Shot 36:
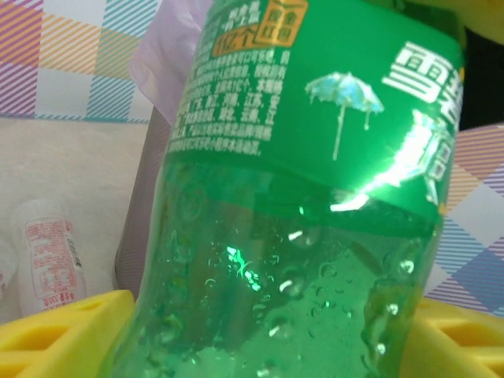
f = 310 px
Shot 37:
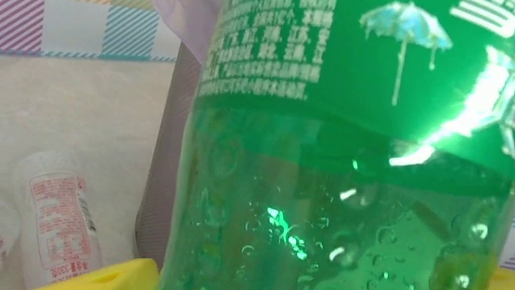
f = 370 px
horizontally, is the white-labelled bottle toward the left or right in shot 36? left
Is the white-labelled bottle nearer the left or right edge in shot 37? left
